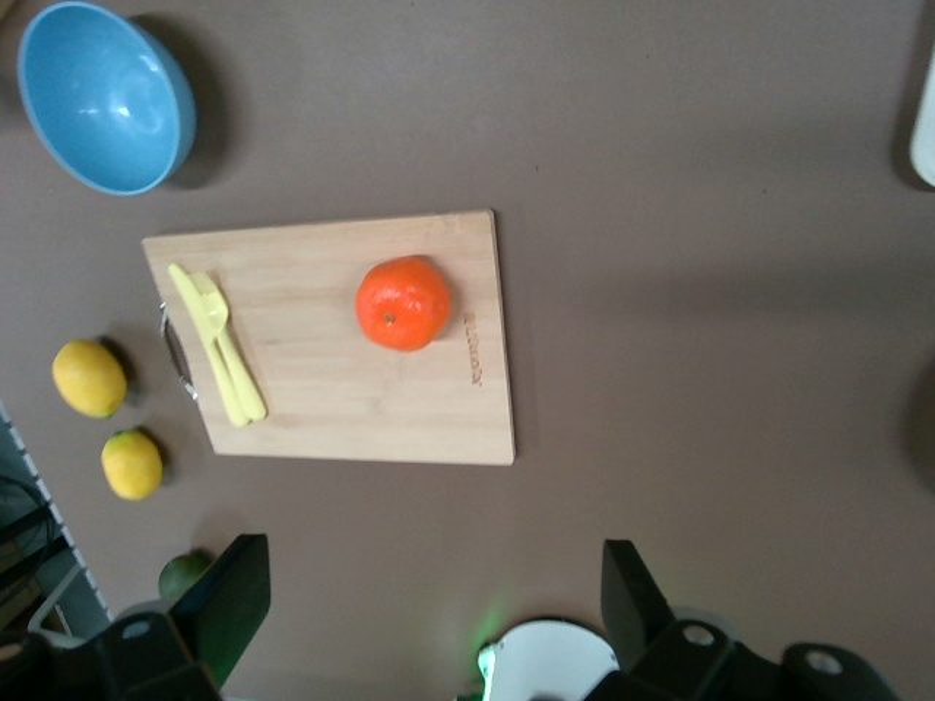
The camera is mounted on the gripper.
Query: Estimate the camera's range to the orange at (403,298).
Result: 17.1in.
Query: What width must the gripper clear to close on the orange at (403,298)?
Result: 3.0in.
